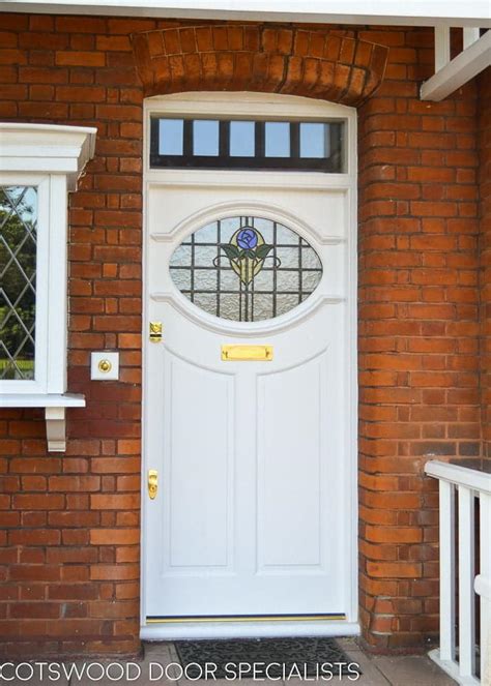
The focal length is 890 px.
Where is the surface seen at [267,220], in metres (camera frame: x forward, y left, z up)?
(4.85, -0.12, 0.67)

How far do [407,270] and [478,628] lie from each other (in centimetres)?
186

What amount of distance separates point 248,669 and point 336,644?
1.96 ft

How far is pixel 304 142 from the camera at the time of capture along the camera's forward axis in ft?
16.0

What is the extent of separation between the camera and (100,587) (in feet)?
14.3

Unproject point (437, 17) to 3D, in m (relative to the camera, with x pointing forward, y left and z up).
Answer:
(3.46, -0.75, 1.28)

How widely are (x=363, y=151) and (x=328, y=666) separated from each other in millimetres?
2629

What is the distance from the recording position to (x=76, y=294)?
14.5ft

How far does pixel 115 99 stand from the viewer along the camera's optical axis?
444 cm

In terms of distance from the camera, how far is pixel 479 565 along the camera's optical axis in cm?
464

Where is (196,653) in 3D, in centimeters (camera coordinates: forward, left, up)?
(439, 24, -154)

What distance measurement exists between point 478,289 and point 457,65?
45.0 inches

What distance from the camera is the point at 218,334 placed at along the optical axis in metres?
4.77

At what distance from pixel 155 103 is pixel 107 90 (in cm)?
35

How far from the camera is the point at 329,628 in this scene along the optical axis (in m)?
4.67

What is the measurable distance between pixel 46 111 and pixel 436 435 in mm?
2569

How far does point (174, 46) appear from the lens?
4430mm

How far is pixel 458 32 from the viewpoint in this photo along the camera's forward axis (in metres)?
4.63
